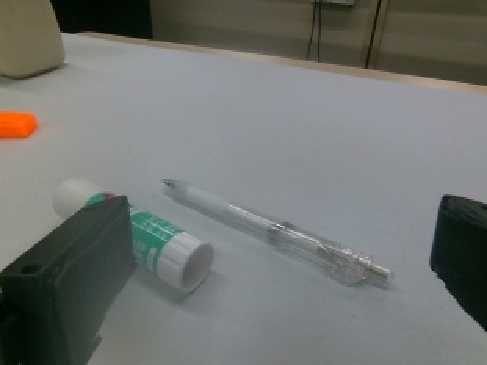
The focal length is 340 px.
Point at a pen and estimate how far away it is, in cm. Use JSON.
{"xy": [348, 263], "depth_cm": 16.8}
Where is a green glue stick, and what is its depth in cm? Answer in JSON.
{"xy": [169, 252], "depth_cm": 15.0}
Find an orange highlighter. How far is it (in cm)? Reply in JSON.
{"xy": [8, 124], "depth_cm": 27.9}
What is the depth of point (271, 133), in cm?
28.8
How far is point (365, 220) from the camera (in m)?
0.20
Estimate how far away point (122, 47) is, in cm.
50.1
